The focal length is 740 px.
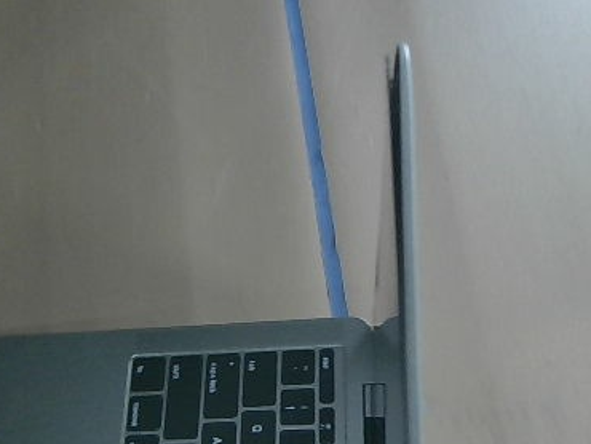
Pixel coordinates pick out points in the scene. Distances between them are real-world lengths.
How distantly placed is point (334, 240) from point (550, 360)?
144mm

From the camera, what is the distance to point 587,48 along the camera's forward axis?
1.702 ft

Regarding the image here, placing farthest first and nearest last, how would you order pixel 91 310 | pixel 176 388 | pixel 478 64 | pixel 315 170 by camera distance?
pixel 478 64, pixel 315 170, pixel 91 310, pixel 176 388

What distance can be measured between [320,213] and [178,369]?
0.126 m

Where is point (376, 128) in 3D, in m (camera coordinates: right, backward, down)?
(0.052, -0.476, -0.059)

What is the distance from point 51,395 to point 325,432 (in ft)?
0.461

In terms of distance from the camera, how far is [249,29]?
50.2 centimetres

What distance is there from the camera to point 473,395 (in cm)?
40.4

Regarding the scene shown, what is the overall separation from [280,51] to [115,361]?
0.226 m

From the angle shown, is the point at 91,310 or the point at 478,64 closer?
the point at 91,310

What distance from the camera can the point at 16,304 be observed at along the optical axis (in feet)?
1.341

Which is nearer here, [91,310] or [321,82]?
[91,310]

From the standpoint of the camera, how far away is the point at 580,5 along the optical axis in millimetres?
535

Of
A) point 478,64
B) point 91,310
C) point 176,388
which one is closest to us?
point 176,388

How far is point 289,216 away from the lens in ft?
1.457

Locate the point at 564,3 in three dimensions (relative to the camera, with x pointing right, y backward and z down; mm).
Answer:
(194, -535, -157)

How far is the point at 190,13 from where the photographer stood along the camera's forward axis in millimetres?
503

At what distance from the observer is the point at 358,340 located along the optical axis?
15.21 inches

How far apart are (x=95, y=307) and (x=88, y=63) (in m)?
0.160

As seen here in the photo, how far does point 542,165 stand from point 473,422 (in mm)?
177

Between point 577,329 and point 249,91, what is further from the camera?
point 249,91

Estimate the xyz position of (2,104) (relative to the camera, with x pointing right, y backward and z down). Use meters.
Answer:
(-0.171, -0.462, -0.068)

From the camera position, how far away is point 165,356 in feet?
1.293
